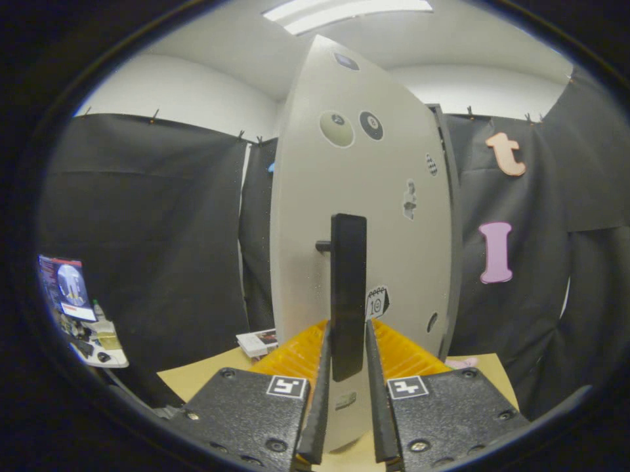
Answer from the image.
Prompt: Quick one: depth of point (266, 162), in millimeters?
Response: 1288

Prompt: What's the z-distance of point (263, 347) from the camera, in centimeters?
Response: 71.4

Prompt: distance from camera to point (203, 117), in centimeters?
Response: 146.6

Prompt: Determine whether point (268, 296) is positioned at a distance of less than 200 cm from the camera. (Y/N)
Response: Y.

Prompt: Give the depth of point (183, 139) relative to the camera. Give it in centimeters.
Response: 99.7

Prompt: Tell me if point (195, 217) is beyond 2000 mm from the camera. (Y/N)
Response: N.

